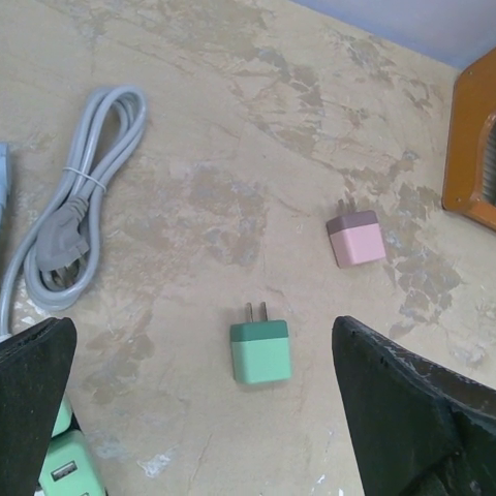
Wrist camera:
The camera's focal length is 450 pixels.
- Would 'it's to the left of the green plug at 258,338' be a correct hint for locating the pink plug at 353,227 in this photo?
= no
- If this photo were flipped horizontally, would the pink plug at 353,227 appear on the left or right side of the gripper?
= left
